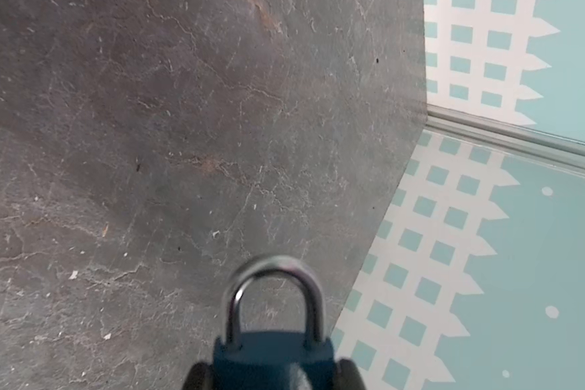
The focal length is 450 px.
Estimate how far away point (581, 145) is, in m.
0.681
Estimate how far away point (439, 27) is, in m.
0.660
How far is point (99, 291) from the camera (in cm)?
24.5
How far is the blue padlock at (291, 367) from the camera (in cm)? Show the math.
Actual size: about 2.3 cm
Endpoints: (212, 367), (334, 367)
Size in the image = 334 - 212 = 122 px
Distance = focal length * actual size / size in the image = 450 * 2.3 / 122 = 8.5 cm
